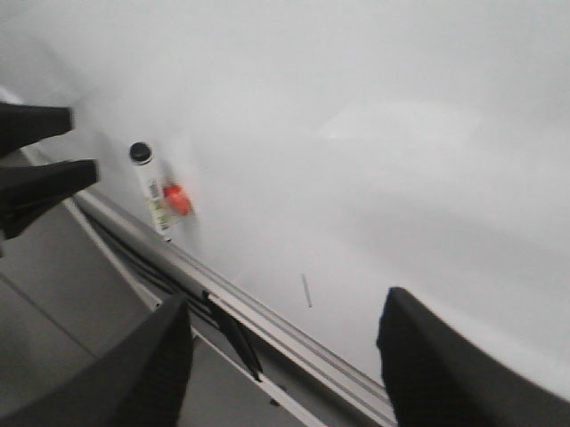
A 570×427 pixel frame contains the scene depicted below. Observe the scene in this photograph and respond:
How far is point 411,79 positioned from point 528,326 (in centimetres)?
12.5

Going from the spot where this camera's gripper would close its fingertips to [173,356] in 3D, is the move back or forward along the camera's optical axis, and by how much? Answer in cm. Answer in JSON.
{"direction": "back", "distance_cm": 1.8}

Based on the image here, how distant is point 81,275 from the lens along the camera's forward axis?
1.093 m

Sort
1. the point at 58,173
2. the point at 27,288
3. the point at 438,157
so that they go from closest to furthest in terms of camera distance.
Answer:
the point at 438,157, the point at 58,173, the point at 27,288

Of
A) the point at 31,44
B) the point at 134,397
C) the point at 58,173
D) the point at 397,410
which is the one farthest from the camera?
the point at 31,44

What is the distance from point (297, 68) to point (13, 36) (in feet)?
1.153

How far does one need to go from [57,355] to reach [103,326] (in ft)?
0.420

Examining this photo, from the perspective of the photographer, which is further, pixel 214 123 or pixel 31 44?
pixel 31 44

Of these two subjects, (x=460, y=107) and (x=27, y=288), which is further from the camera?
(x=27, y=288)

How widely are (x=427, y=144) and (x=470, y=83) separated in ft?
0.101

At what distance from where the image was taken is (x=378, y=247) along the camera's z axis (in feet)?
0.747

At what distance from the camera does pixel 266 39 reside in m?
0.180

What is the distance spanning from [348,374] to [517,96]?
1.015 ft

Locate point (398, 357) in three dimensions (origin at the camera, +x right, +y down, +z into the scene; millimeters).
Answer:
(26, 37, 105)

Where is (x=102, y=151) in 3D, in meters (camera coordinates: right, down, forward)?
(-0.190, -0.054, 0.448)

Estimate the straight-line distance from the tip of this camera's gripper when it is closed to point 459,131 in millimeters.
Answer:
86

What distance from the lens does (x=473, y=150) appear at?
151 mm

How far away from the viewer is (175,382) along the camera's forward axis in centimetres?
10.1

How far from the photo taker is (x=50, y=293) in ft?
3.441

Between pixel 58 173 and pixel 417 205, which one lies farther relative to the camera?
pixel 58 173

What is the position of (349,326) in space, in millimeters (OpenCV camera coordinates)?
(45, 90, 320)

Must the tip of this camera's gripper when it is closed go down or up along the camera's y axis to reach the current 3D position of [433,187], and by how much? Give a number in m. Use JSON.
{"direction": "up", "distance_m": 0.039}

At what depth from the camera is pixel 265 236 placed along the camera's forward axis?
1.019ft

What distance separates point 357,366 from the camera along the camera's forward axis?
362 mm

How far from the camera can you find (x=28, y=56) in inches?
16.07

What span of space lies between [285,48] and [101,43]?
0.167m

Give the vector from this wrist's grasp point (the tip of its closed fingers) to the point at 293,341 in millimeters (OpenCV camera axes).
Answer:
(4, 108, 330)
